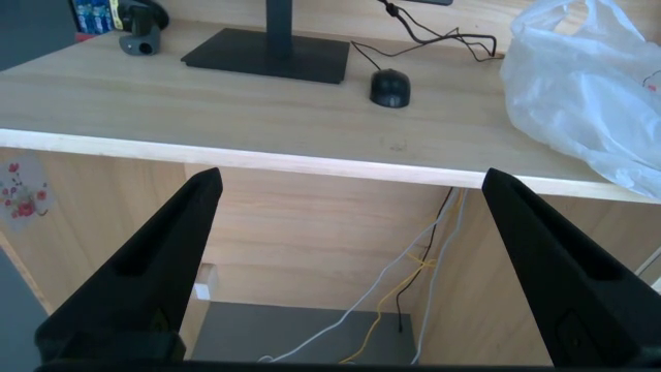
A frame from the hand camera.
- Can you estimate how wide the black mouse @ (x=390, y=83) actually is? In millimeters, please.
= 49
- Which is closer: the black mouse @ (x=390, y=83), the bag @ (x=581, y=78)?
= bag
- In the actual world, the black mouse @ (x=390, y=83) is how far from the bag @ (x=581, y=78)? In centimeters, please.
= 19.4
